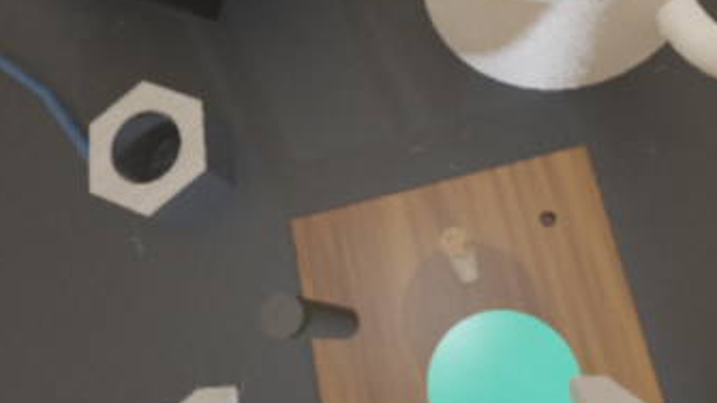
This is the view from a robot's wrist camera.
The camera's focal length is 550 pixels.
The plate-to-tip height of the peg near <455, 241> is 0.05 metres.
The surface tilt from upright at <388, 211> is 90°.
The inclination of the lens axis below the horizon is 70°.
